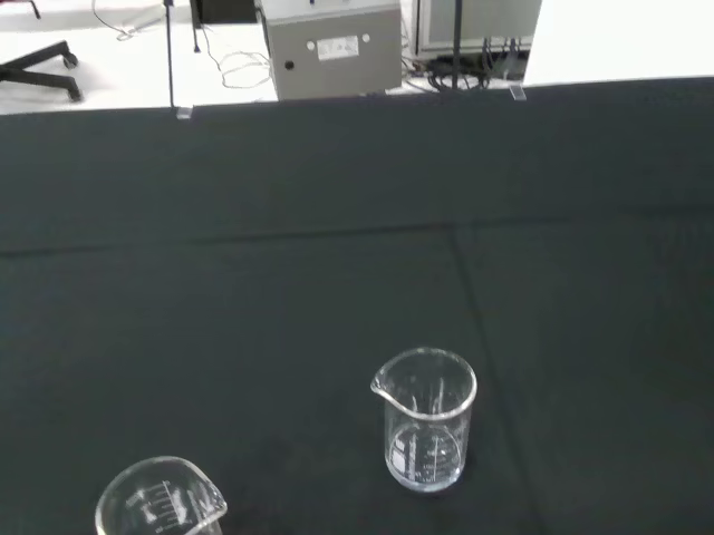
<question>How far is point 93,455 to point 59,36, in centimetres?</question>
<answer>~267.8 centimetres</answer>
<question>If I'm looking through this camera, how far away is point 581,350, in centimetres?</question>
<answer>~63.6 centimetres</answer>
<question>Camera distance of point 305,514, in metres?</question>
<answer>~0.516 metres</answer>
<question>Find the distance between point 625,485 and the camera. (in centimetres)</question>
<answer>~53.0 centimetres</answer>
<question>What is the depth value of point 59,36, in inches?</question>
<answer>~109.8 inches</answer>
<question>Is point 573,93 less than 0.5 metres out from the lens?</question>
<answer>no</answer>
